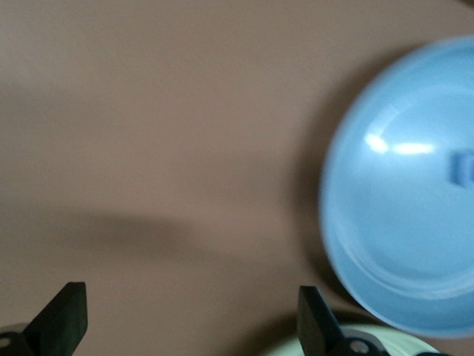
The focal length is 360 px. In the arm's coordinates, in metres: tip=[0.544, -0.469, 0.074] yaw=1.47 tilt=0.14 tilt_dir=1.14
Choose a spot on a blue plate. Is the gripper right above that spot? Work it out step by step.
Blue plate: at (415, 186)
Going straight down, the gripper lands at: (185, 245)
Error right in the picture ~ 0.162 m
Error up in the picture ~ 0.034 m
Picture right, in the arm's axes = (cos(yaw), sin(yaw)) = (cos(1.47), sin(1.47)) = (0.101, 0.995)
Picture up, in the arm's axes = (-sin(yaw), cos(yaw)) = (-0.995, 0.101)
Move = error right * picture right + error up * picture up = 0.162 * (0.101, 0.995) + 0.034 * (-0.995, 0.101) = (-0.017, 0.165) m
Goal = tip + move = (0.544, -0.469) + (-0.017, 0.165) = (0.527, -0.304) m
Distance to move = sqrt((-0.017)**2 + 0.165**2) = 0.166 m
Lined up (within 0.02 m)? 0.166 >= 0.02, so no
